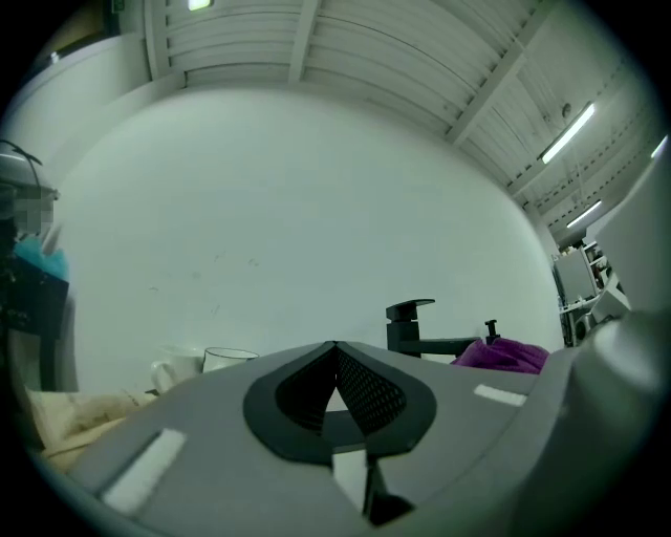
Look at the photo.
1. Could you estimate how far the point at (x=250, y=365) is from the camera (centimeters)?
6.8 cm
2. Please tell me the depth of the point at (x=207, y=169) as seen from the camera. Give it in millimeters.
339 mm
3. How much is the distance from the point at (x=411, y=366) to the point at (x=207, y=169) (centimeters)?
59.1 cm
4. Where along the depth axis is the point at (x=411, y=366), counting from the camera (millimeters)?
68 mm
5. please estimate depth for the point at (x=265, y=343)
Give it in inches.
9.1 in
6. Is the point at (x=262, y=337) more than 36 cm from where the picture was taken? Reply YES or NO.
NO
